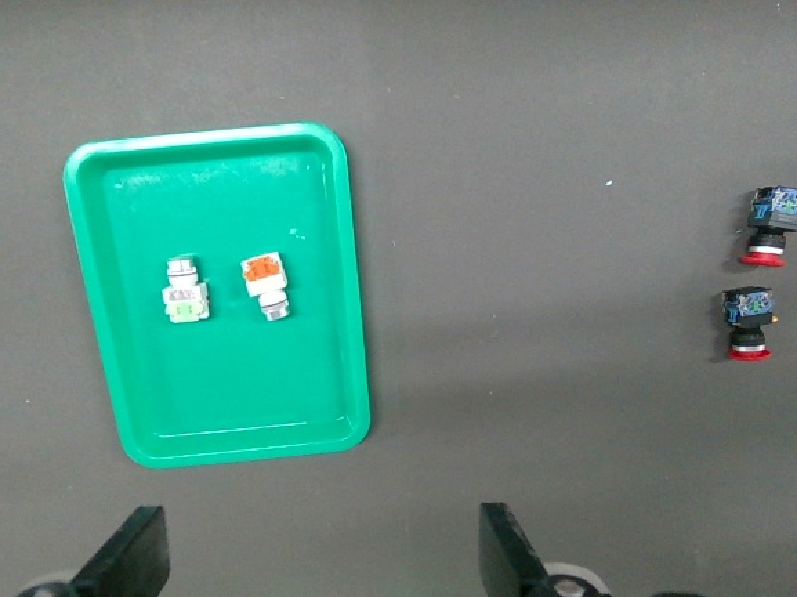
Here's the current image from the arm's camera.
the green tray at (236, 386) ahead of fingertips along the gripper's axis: 41.0 cm
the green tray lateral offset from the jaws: 12.2 cm left
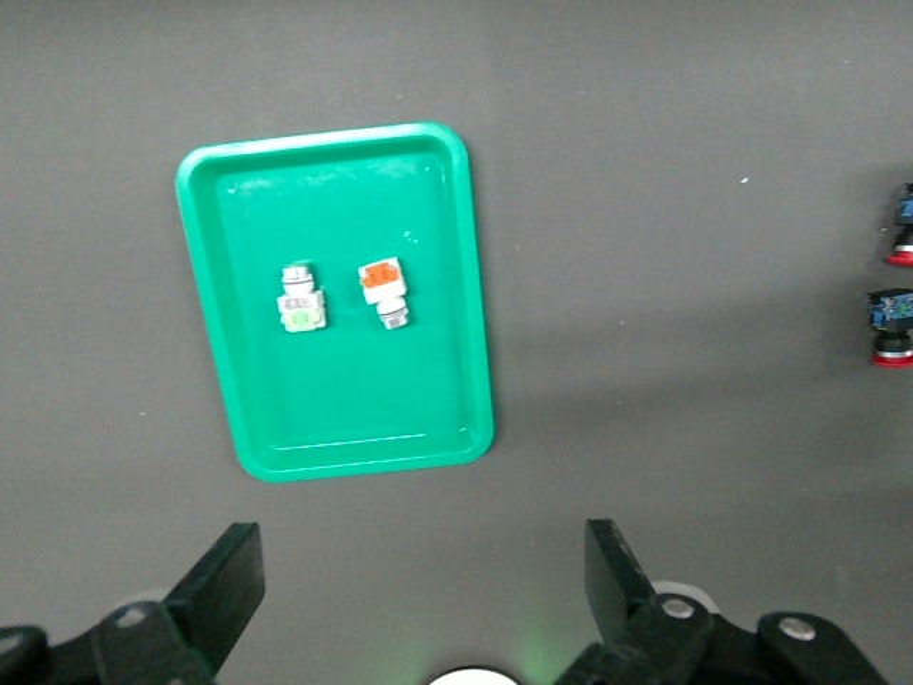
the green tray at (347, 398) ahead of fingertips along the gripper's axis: 41.0 cm
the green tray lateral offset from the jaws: 10.8 cm left
